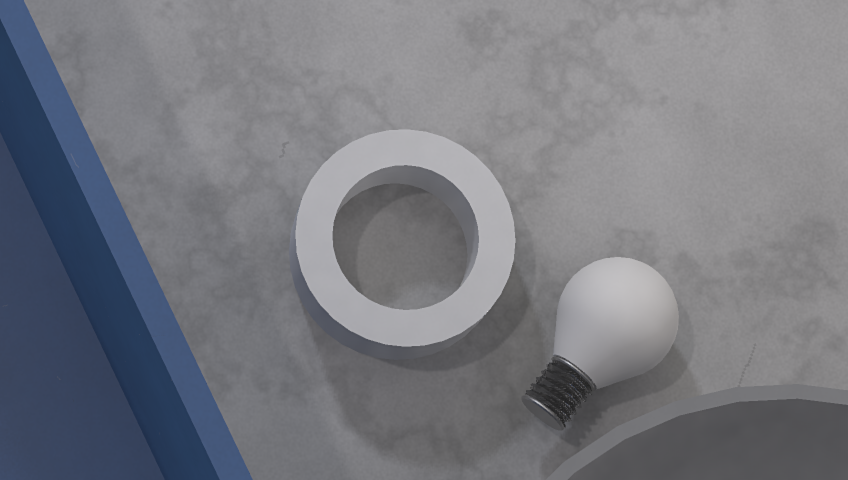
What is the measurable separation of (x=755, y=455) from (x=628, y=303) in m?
0.042

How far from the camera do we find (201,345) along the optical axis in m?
0.636

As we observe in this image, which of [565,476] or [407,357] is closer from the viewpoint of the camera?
[565,476]

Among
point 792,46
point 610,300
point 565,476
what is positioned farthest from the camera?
point 792,46

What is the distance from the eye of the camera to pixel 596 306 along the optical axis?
623 millimetres

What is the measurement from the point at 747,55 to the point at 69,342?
6.62 inches

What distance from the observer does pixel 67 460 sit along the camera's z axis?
0.625 m

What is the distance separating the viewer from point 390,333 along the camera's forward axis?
62.2 cm

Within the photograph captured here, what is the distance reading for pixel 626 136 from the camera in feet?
2.155

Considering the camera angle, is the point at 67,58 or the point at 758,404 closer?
the point at 758,404

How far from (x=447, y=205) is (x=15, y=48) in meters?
0.152

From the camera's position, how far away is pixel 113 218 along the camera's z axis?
0.517 metres

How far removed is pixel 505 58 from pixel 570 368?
0.251ft

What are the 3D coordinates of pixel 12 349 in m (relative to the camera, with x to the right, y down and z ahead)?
(-0.089, 0.024, 0.628)

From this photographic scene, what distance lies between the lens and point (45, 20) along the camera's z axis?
646 millimetres

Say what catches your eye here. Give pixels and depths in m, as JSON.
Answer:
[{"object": "bulb", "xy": [604, 335], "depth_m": 0.622}]

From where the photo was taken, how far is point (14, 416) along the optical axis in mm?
625

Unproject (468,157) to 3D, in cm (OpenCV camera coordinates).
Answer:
(1.0, -1.8, 63.2)
